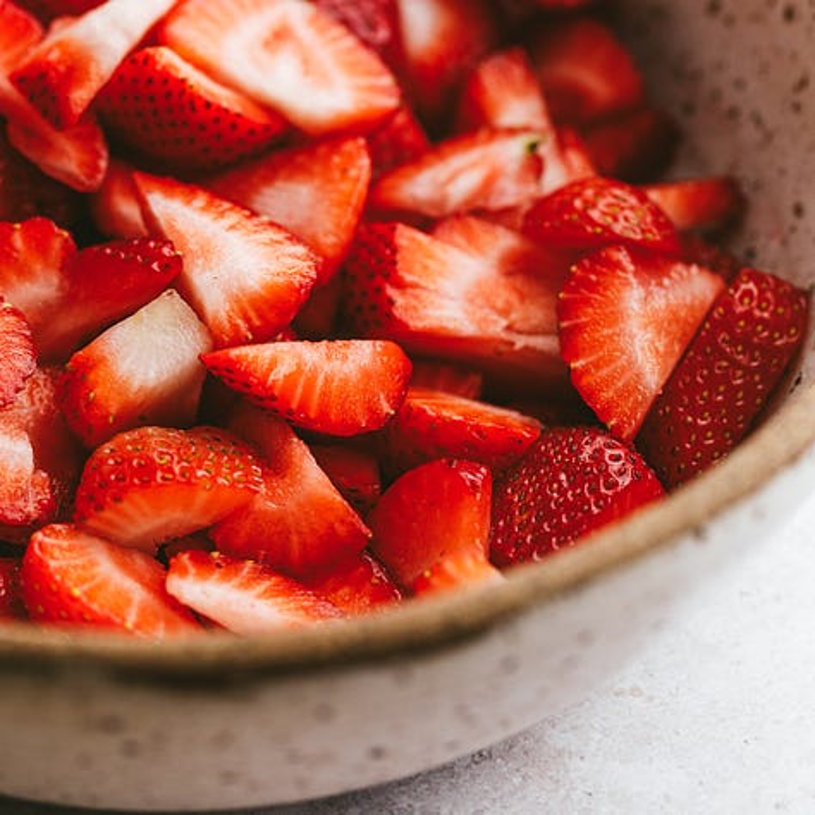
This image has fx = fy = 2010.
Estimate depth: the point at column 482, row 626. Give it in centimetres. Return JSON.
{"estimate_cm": 22.2}
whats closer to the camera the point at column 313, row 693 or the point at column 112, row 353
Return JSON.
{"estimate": "point at column 313, row 693"}
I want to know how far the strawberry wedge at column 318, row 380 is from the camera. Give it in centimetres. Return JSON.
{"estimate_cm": 28.1}
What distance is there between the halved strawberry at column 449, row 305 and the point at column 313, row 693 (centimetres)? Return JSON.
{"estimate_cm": 9.3}
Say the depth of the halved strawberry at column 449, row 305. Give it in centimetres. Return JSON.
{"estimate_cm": 30.1}
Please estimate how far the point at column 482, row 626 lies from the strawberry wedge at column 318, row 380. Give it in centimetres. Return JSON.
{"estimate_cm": 6.9}
